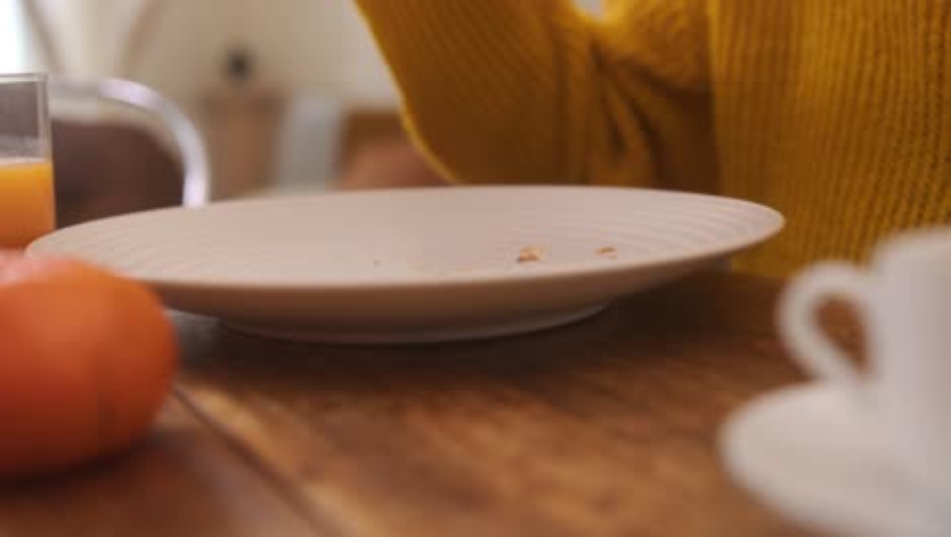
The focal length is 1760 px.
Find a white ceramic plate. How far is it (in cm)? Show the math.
Location: (419, 255)
Edges: (29, 249), (779, 224)
Size in the image = √((779 - 29)² + (249 - 224)²) = 750 px
True size ≈ 27.3 cm
Distance = focal length · true size / size in the image = 1760 · 27.3 / 750 = 64.1 cm
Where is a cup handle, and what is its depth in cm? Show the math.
Location: (811, 330)
Edges: (821, 377), (823, 263)
Size in the image = √((823 - 821)² + (377 - 263)²) = 114 px
True size ≈ 3.2 cm
Distance = focal length · true size / size in the image = 1760 · 3.2 / 114 = 49.4 cm
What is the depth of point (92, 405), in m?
0.52
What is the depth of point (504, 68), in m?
0.84
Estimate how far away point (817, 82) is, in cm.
80.3
